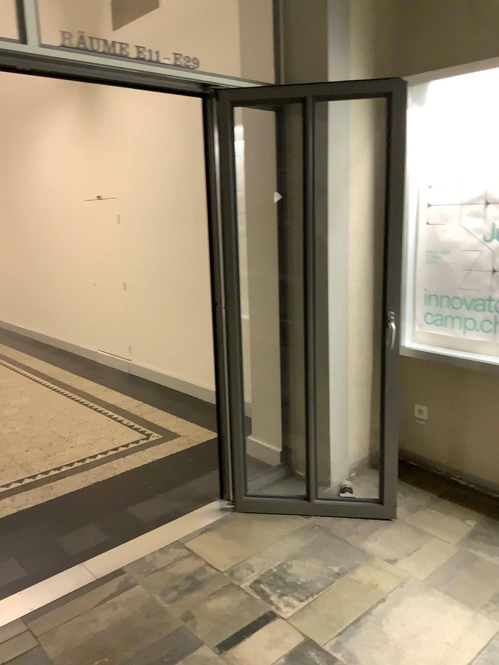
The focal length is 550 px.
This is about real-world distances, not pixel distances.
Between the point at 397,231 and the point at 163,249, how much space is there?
2638 millimetres

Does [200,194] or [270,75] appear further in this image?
[200,194]

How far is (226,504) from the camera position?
3.01 m

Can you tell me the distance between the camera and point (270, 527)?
2.79m

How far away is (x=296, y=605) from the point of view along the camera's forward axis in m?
2.22

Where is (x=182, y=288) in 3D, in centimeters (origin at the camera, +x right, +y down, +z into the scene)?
(-58, -32, 483)

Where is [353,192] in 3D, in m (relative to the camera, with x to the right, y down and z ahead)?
(0.53, -0.67, 2.80)

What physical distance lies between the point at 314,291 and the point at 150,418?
6.94 ft

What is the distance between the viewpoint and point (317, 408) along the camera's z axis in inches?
116

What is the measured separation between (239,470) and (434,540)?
1.05 metres

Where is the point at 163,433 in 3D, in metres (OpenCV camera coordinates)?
(-0.62, 0.80, 4.06)

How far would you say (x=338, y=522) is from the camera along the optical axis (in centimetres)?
282

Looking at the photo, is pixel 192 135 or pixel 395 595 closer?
pixel 395 595

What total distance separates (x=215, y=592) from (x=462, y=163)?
7.75 ft

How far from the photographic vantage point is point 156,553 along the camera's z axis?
8.48 ft

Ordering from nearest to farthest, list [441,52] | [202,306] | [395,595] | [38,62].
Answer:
1. [38,62]
2. [395,595]
3. [441,52]
4. [202,306]

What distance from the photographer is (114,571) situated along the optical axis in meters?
2.45

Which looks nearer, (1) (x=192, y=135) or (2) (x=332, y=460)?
(2) (x=332, y=460)

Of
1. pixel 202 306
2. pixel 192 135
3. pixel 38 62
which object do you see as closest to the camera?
pixel 38 62

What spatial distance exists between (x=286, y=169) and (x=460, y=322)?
1250mm

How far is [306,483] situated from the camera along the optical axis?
2.93 metres

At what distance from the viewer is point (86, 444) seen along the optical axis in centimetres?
389

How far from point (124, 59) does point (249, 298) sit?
1.49 m
